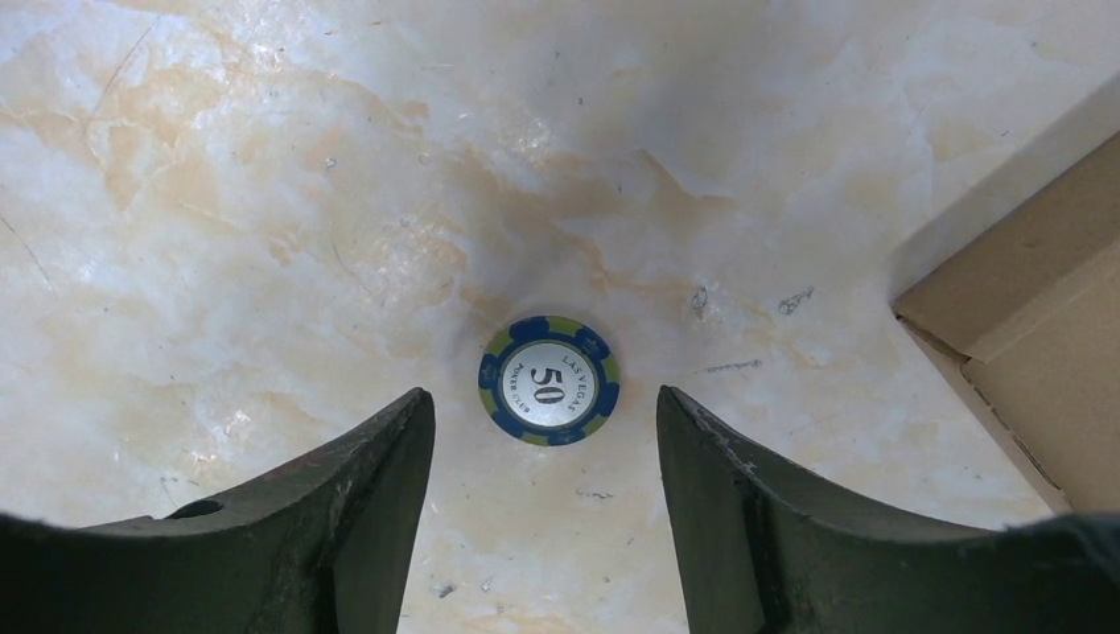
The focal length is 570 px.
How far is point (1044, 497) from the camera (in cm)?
17.0
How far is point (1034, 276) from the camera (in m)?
0.12
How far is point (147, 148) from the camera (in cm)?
14.5
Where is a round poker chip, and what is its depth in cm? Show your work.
Pixel: (550, 386)
Opposite edges: (478, 381), (618, 381)
Size in pixels = 618 - 478 = 140 px
Actual size ≈ 3.9 cm
Distance from the camera = focal length · actual size / size in pixels = 570 · 3.9 / 140 = 15.9 cm
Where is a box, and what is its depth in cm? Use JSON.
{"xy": [1009, 313], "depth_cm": 12.1}
